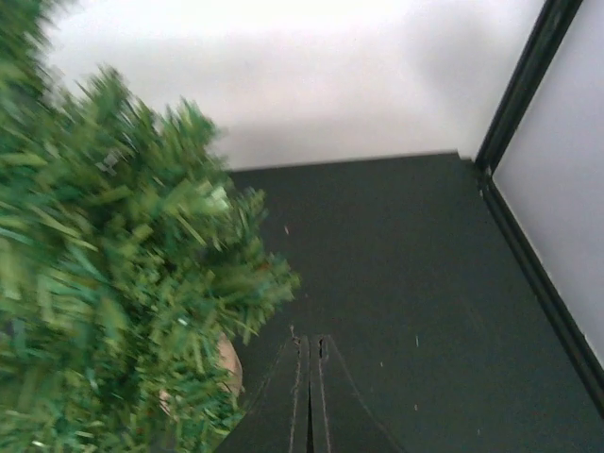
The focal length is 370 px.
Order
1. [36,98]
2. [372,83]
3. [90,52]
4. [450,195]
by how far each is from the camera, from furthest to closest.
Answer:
[450,195] > [372,83] > [90,52] > [36,98]

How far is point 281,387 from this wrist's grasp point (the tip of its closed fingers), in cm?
3.0

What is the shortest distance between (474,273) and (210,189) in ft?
1.407

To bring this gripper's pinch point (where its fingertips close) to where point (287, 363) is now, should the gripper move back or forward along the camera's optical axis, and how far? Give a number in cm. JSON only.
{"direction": "back", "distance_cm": 1.9}

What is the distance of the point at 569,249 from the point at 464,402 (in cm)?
25.5

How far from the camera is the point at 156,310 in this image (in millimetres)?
158

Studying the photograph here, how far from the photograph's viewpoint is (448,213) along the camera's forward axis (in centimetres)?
55.9

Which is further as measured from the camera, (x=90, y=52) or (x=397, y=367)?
(x=90, y=52)

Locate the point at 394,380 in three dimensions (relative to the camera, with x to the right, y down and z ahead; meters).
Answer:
(0.109, 0.172, 0.414)

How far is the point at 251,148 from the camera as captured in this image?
601mm

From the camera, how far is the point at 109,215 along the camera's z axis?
0.522 feet

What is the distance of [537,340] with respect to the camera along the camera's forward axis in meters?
0.434

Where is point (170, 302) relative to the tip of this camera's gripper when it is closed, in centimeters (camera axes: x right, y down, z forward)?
(-5.8, -0.1, 6.3)

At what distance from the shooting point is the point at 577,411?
1.268 feet

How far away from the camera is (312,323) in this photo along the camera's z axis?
46.1 cm

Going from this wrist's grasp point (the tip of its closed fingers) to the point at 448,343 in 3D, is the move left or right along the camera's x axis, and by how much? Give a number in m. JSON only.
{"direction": "right", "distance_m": 0.176}

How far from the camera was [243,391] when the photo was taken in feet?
1.358

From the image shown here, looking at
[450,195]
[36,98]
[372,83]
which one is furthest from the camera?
[450,195]

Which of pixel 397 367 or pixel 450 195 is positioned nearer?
pixel 397 367

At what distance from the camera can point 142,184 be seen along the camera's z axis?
0.176 metres

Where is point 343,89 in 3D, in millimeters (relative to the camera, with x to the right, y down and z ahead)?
(65, -200, 531)

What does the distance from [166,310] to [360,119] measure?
1.598 feet

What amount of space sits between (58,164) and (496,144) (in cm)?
63.5

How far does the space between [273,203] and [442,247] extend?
26.0 centimetres

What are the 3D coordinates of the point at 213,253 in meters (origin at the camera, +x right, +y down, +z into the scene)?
(-0.044, 0.014, 0.195)

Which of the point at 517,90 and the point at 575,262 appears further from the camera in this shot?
the point at 517,90

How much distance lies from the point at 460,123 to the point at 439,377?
0.397 m
